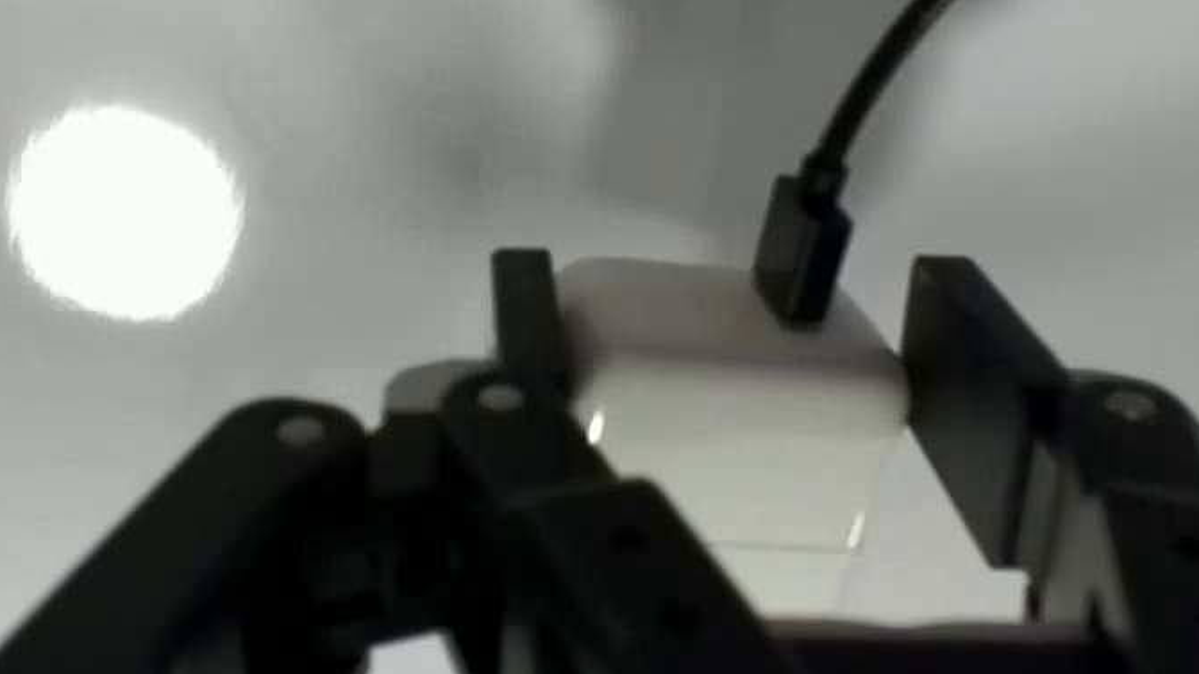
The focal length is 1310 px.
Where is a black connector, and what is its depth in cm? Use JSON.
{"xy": [804, 224], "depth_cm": 16.9}
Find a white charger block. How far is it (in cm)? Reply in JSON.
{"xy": [733, 408], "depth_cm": 15.9}
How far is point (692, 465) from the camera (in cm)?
16.2
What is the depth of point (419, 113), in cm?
21.5
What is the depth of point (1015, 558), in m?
0.139
